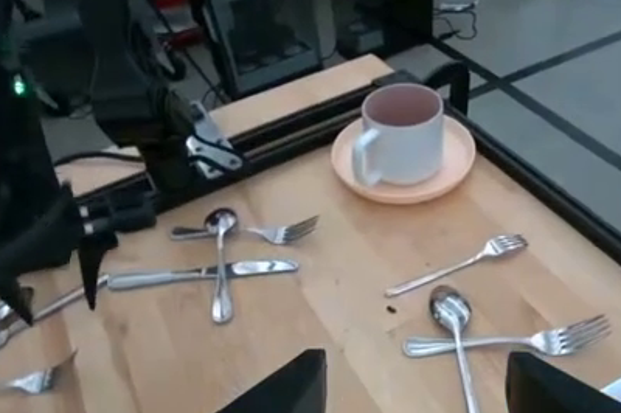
| the white cup seen at <396, 154> measured width (centimetres) | 9.8 |
| depth at the knife seen at <131, 280> (centimetres) | 56.3 |
| the spoon seen at <449, 303> depth (centimetres) | 50.9 |
| lens-to-fork seen at <503, 244> distance (centimetres) | 55.6 |
